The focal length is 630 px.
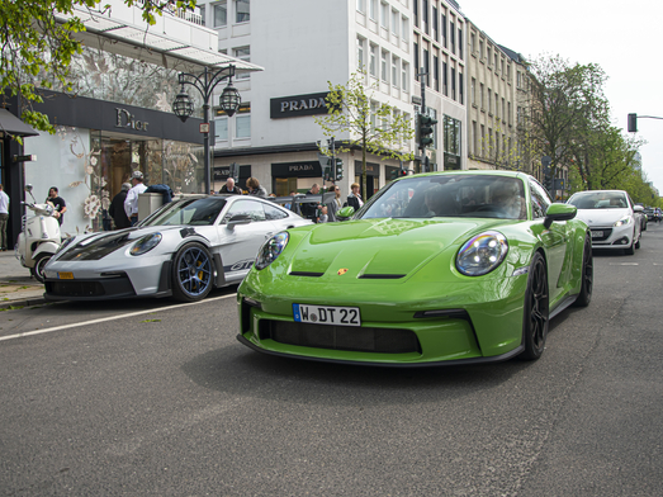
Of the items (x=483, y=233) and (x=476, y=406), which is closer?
(x=476, y=406)

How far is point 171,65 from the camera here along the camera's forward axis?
842 inches

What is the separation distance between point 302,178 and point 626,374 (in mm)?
33502

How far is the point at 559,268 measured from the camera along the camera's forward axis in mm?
5127

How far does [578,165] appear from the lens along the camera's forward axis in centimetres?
6223

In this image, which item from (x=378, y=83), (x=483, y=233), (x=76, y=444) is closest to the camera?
(x=76, y=444)

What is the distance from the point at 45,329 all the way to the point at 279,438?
152 inches

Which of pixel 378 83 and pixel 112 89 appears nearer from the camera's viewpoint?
pixel 112 89

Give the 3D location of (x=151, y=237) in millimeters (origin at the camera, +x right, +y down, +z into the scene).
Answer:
(-2032, -122, 7168)

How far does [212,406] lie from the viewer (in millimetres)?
3276

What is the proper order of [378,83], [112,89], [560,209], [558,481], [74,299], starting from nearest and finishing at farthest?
[558,481]
[560,209]
[74,299]
[112,89]
[378,83]

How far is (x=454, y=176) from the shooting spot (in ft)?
17.2

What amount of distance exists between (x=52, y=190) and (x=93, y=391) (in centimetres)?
1109

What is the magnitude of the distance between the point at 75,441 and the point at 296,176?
34.5 meters

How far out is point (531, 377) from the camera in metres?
3.75

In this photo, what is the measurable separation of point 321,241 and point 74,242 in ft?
14.8

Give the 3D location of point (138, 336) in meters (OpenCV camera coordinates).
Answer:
(-1.60, 0.73, 5.27)

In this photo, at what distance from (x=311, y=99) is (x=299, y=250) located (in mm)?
33311

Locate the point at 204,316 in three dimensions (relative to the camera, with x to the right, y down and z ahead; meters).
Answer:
(-1.25, 0.67, 6.22)

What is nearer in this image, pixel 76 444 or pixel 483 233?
pixel 76 444

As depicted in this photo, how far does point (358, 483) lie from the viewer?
2328mm

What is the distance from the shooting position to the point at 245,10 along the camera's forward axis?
39447mm

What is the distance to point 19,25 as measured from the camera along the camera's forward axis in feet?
28.3
